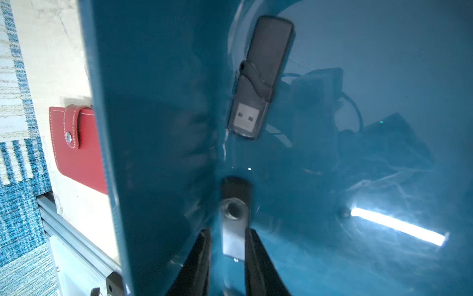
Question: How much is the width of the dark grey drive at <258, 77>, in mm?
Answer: ~19 millimeters.

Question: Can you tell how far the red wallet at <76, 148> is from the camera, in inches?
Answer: ~5.9 inches.

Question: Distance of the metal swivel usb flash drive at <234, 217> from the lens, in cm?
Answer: ~9.6 centimeters.

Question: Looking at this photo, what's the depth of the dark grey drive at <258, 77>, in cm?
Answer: ~7.6 centimeters.

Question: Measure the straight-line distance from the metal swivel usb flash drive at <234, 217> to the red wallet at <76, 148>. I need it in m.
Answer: ~0.155 meters.

